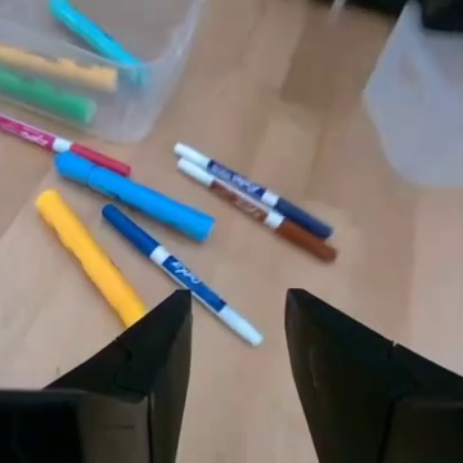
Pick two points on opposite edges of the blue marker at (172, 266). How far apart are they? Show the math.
True span ≈ 13.7 cm
Edge pixels: (103, 208), (260, 341)
Span in pixels = sqrt((260 - 103)^2 + (341 - 208)^2) = 206 px
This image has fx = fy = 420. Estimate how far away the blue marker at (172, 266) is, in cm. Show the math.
Depth = focal length * true span / span in pixels = 420 * 13.7 / 206 = 27.9 cm
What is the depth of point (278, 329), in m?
0.275
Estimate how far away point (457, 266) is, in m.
0.327
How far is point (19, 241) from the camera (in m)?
0.274
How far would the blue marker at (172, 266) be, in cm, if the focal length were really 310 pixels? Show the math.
Depth = focal length * true span / span in pixels = 310 * 13.7 / 206 = 20.6 cm
